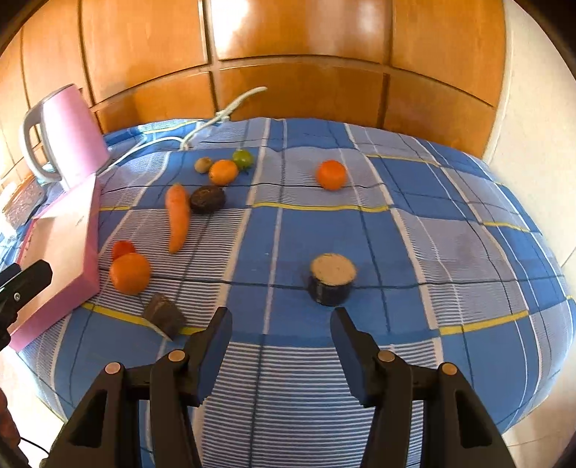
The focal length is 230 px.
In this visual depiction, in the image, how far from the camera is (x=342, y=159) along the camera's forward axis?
0.34 meters

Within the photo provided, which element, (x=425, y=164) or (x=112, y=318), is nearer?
(x=112, y=318)

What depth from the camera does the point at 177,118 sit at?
467mm

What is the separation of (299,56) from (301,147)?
0.778 ft

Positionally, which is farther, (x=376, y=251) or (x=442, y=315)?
(x=376, y=251)

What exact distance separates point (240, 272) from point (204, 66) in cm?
48.7

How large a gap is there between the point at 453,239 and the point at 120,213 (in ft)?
1.44

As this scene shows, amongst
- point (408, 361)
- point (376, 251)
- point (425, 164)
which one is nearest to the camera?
point (408, 361)

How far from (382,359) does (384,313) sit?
96 millimetres

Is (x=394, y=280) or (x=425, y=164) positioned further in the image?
(x=425, y=164)

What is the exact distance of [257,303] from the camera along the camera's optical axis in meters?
0.17

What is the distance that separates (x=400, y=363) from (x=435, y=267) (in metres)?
0.16

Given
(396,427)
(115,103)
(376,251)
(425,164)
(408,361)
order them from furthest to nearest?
(115,103)
(425,164)
(376,251)
(408,361)
(396,427)

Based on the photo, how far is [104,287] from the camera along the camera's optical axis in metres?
0.17

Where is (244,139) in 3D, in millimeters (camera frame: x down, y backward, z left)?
(-183, -405, 81)

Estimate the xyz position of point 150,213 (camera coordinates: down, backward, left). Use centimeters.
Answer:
(-2.9, -25.5, 17.8)

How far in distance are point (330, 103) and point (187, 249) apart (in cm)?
44.4

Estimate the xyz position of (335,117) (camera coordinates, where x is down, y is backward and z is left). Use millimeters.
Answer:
(-275, -476, -111)

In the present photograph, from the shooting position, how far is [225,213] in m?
0.25

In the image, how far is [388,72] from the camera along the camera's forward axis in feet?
1.26

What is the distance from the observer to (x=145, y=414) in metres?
0.10

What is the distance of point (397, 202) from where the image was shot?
26.4 cm

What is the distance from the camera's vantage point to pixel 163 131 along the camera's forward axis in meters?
0.47
